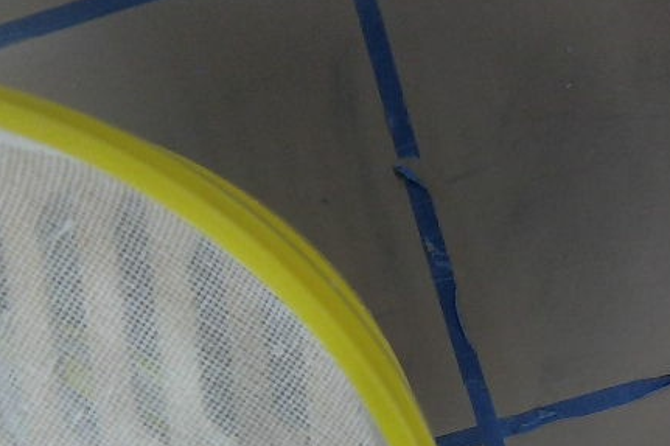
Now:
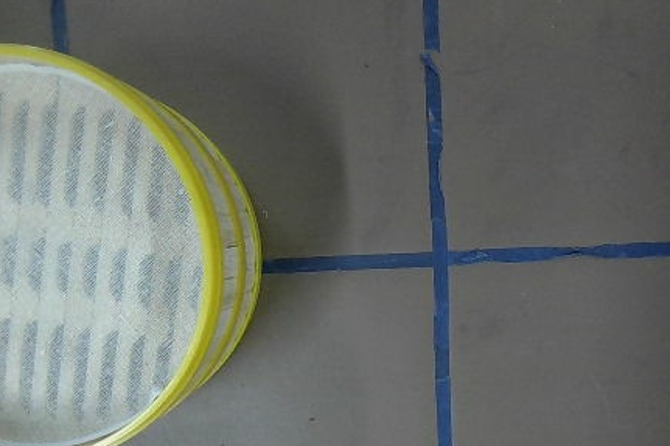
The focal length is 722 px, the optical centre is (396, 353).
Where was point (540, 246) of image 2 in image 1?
[624, 383]
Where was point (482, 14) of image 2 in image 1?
[467, 92]
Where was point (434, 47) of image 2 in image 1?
[411, 153]
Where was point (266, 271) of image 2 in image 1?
out of view
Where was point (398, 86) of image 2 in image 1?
[375, 217]
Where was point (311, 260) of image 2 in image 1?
out of view
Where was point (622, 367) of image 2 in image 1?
out of view
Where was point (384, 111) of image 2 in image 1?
[364, 255]
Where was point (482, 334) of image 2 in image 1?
out of view
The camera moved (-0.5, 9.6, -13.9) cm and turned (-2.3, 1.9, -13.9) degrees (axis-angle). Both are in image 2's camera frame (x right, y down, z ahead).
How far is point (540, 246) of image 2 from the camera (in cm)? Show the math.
In image 1: (624, 383)
Lens distortion: small
Without the rotation = (624, 383) rotated by (2.3, -1.9, 13.9) degrees = (587, 404)
Disparity in y = 404 − 246 = 158 px
Pixels from centre = 404 − 353 = 51 px
Depth = (focal length × move down − pixels from centre × move ahead) / disparity = (722 × 9.6 − 51 × (-13.9)) / 158 = (6931.2 − (-708.9)) / 158 = 7640.1 / 158 = 48.4 cm
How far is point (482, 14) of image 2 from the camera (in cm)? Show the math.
In image 1: (467, 92)
Lens distortion: small
Without the rotation = (467, 92) rotated by (2.3, -1.9, 13.9) degrees = (509, 82)
Disparity in y = 82 − 14 = 68 px
Pixels from centre = 82 − 353 = -271 px
Depth = (focal length × move down − pixels from centre × move ahead) / disparity = (722 × 9.6 − (-271) × (-13.9)) / 68 = (6931.2 − 3766.9) / 68 = 3164.3 / 68 = 46.5 cm
